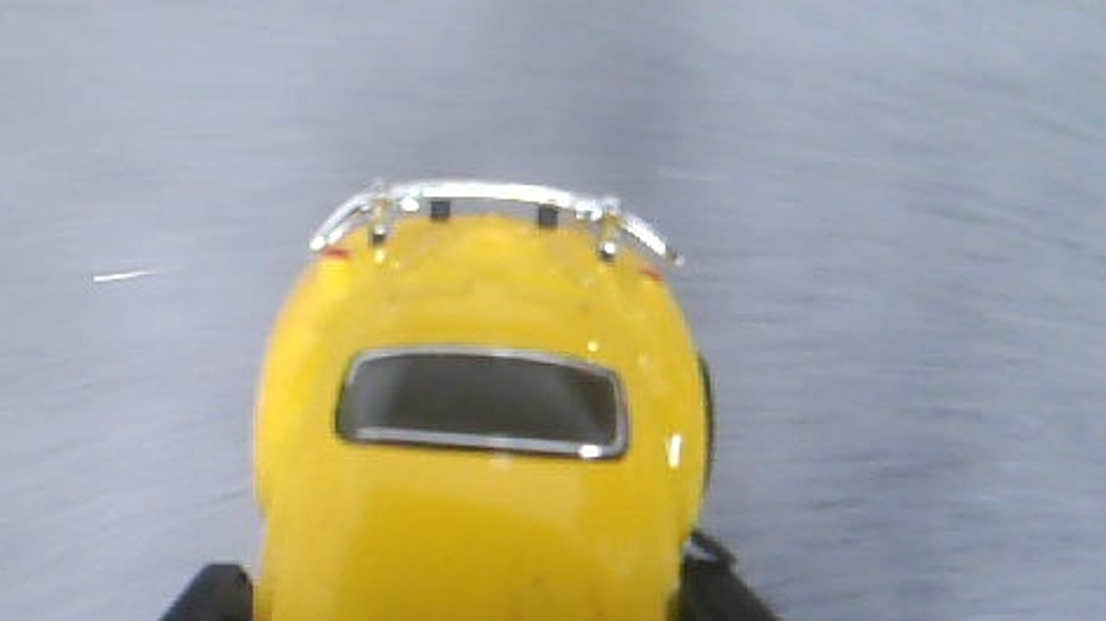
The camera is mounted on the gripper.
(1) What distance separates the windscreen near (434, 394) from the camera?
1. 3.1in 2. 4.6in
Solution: 2. 4.6in
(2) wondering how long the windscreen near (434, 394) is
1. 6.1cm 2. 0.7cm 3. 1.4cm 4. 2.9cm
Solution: 4. 2.9cm
